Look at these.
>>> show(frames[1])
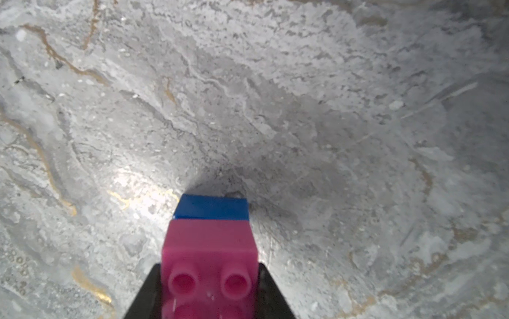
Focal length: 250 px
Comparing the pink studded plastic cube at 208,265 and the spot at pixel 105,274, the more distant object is the spot at pixel 105,274.
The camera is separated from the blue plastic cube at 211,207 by 10.5 cm.
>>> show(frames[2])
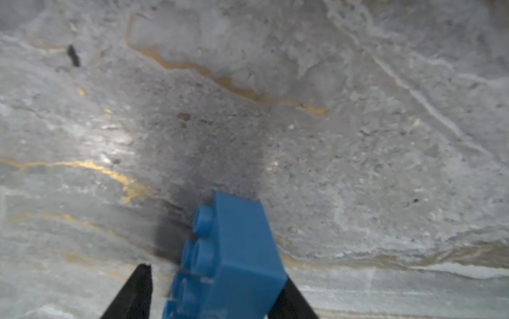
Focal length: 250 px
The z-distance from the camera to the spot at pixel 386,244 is 12.1 cm.
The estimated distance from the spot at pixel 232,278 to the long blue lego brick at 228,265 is 0.5 cm.
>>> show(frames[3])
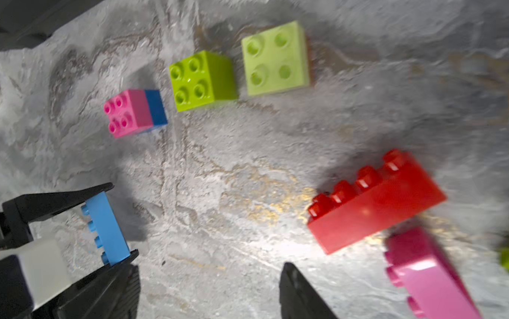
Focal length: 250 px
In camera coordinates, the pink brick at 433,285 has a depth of 14.1 cm.
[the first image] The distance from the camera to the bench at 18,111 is 9.7 cm.
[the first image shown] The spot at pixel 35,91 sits 9.6 cm from the camera.
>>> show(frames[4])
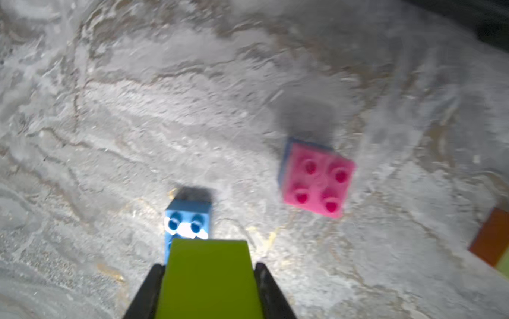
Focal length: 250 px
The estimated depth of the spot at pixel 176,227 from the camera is 17.3 cm.
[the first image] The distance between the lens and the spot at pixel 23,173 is 10.5 cm.
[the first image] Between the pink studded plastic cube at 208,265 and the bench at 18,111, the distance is 10.8 cm.
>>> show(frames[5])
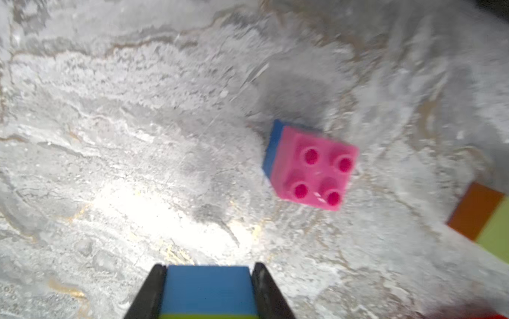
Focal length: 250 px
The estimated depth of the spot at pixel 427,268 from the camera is 20.4 cm.
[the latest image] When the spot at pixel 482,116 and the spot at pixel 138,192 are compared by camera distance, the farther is the spot at pixel 482,116.
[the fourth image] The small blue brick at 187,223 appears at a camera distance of 17.4 cm.
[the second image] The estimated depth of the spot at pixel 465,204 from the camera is 11.9 cm.
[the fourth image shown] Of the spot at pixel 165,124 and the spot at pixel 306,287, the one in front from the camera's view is the spot at pixel 165,124.
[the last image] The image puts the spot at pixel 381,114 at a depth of 16.6 cm.
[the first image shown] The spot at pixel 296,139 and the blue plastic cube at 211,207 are 4.5 cm apart.
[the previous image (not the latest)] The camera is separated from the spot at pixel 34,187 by 18.4 cm.
